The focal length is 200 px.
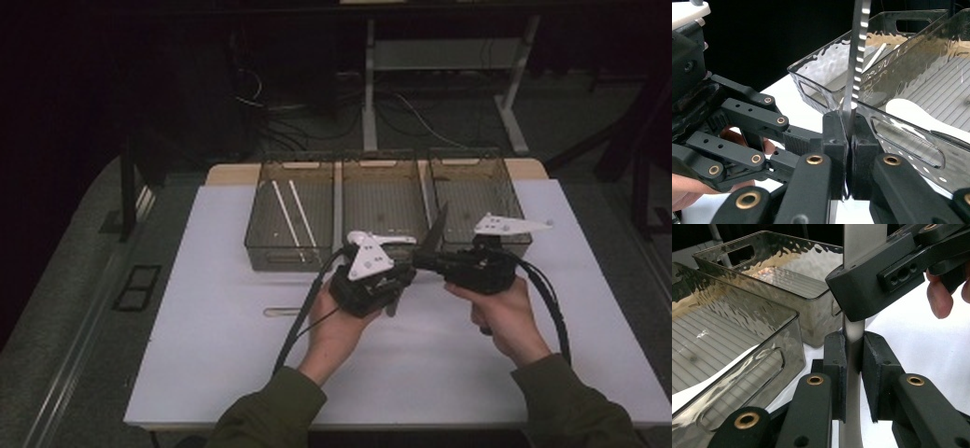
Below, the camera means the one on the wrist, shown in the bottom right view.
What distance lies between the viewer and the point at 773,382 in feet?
0.67

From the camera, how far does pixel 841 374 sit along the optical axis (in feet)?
0.24

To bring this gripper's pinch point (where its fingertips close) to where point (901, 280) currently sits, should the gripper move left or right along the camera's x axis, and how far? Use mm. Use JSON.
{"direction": "right", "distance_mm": 18}

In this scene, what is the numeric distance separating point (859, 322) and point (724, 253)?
0.38 meters

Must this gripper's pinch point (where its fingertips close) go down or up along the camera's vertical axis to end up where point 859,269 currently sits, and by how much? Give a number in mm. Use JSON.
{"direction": "up", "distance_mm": 35}

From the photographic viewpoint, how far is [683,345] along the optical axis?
0.950ft

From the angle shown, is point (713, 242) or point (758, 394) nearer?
point (758, 394)

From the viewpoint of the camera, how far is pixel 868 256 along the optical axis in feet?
0.29

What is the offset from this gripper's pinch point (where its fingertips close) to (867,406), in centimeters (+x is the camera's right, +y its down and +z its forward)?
(3.0, 6.5, 9.4)

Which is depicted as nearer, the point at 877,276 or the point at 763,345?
the point at 877,276

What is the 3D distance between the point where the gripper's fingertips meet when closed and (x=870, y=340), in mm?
24

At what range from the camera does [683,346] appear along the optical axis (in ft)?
0.94

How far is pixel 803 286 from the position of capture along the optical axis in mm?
392

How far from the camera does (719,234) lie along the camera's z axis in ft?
4.77

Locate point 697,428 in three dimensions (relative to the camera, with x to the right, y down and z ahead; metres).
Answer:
(-0.088, 0.066, 0.150)

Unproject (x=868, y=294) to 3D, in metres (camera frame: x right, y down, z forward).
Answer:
(0.021, -0.018, 0.087)

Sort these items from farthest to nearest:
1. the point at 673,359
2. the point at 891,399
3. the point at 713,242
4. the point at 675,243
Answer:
the point at 713,242 → the point at 675,243 → the point at 673,359 → the point at 891,399

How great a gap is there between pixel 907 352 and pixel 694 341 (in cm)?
29.2

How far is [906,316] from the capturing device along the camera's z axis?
0.30 meters

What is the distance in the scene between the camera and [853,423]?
0.10 m

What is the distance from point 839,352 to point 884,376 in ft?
0.07

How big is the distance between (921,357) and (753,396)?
198 millimetres

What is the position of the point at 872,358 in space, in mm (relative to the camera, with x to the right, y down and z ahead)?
(20, 9, 79)

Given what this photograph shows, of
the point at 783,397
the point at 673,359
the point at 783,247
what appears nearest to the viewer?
the point at 783,397

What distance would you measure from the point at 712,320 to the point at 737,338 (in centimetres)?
6.8

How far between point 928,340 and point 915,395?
0.782ft

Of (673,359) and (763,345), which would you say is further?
(673,359)
